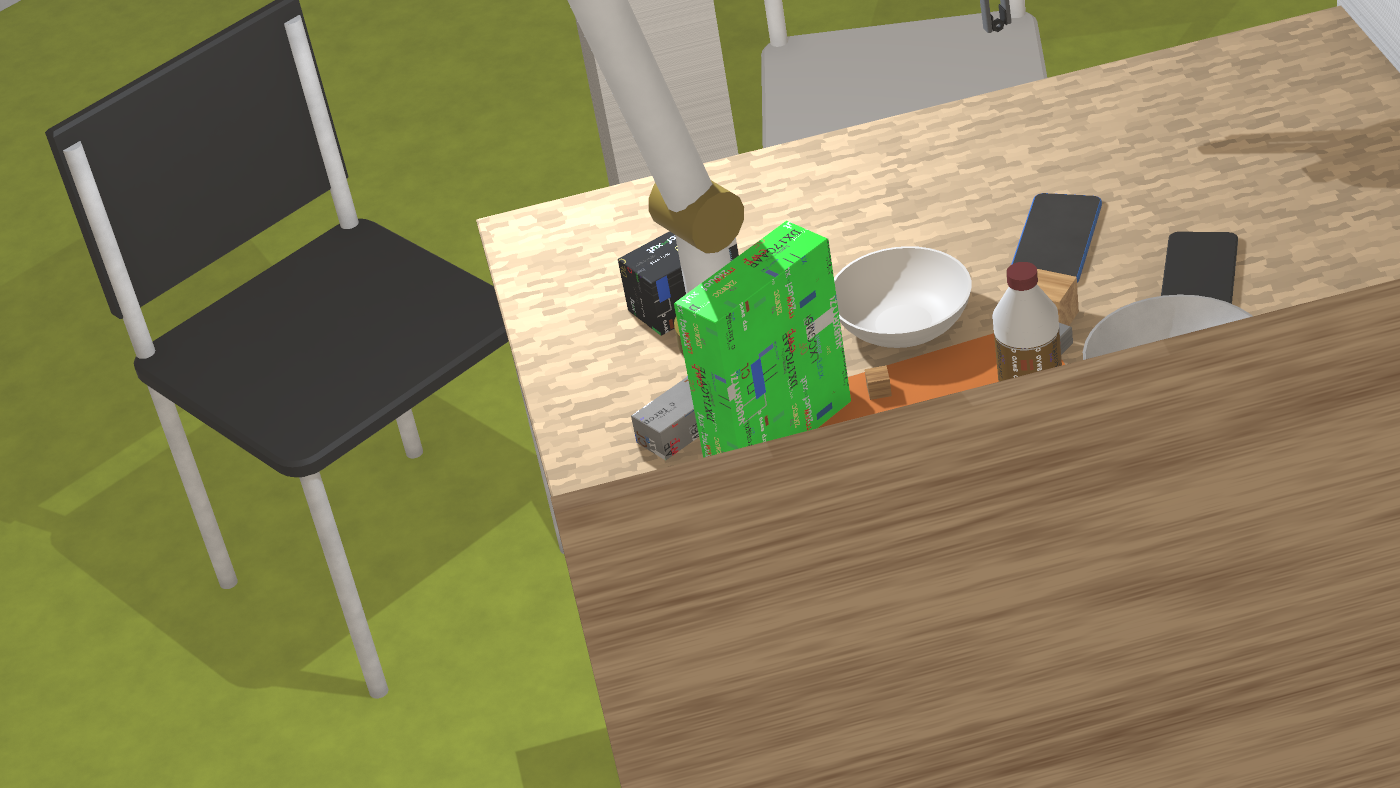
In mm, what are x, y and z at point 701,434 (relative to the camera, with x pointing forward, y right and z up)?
(2560, 2, -41)

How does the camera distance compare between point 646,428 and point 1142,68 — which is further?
point 1142,68

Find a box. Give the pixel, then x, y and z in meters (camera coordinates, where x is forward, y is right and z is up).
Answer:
[765, 343], at (2.493, 0.064, 0.050)

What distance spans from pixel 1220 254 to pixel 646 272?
24.33 inches

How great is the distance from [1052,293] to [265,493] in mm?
1818

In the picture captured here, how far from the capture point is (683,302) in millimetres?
2457

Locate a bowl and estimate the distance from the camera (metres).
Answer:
(902, 295), 2.752 metres

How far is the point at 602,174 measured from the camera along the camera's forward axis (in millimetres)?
4673

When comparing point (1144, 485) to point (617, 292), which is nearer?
point (1144, 485)

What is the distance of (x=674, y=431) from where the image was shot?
259.7cm

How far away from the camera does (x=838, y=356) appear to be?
2.590m

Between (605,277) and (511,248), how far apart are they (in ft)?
0.452

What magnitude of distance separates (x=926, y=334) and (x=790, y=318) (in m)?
0.200

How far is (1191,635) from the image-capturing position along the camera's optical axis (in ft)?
6.930

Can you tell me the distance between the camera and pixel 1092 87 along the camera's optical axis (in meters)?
3.025

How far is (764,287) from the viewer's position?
2.459 metres

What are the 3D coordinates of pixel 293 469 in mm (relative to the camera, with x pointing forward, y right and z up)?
(3413, -547, -102)

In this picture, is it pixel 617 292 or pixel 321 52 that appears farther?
pixel 321 52

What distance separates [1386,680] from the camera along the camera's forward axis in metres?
2.200
